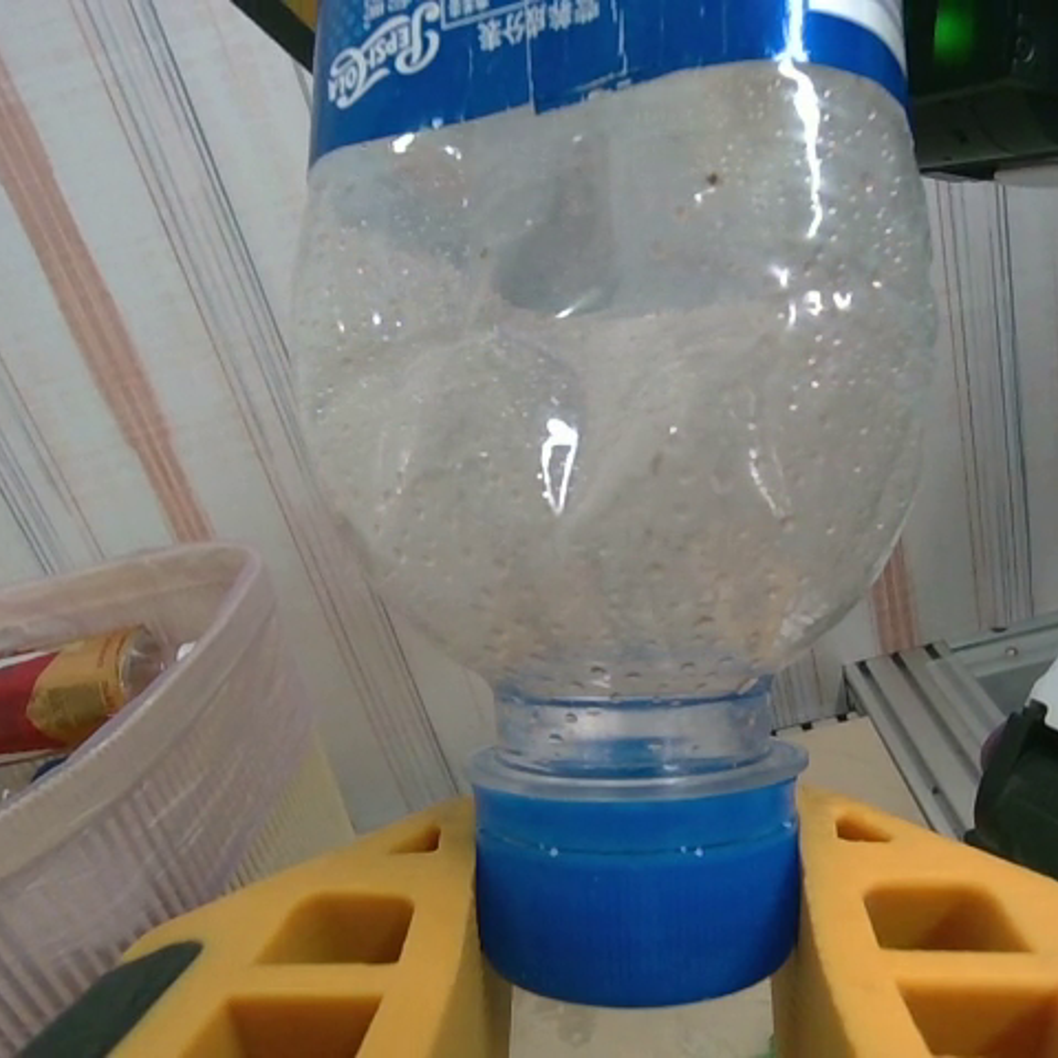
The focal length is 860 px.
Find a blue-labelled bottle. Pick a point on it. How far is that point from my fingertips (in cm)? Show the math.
Where the fingertips would meet: at (633, 836), depth ≈ 9.4 cm
Blue-labelled bottle: at (613, 342), depth ≈ 7.2 cm
Forward = object depth - fingertip depth = 7.2 - 9.4 = -2.2 cm
Right of the fingertips ≈ -0.2 cm
Down from the fingertips ≈ -4.9 cm
Total distance = √(forward² + right² + down²) = √((-2.2)² + (-0.2)² + (-4.9)²) = 5.4 cm
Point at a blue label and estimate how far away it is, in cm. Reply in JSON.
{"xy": [402, 65], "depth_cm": 7.3}
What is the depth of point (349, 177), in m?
0.08
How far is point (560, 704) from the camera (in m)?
0.07
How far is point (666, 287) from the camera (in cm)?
7.1
